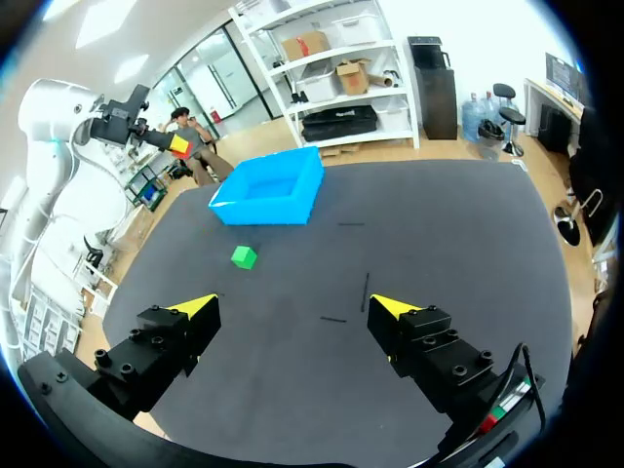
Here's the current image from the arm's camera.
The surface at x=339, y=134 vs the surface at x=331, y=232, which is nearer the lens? The surface at x=331, y=232.
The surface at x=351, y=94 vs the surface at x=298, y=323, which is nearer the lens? The surface at x=298, y=323.
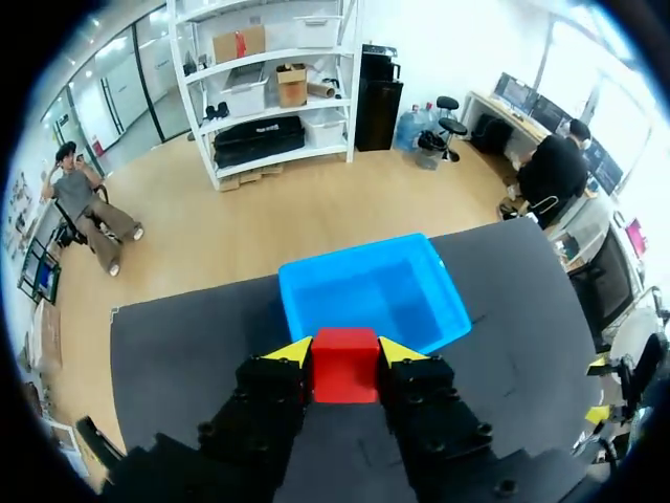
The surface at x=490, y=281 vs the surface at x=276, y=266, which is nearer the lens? The surface at x=490, y=281.
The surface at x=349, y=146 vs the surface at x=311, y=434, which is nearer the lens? The surface at x=311, y=434.
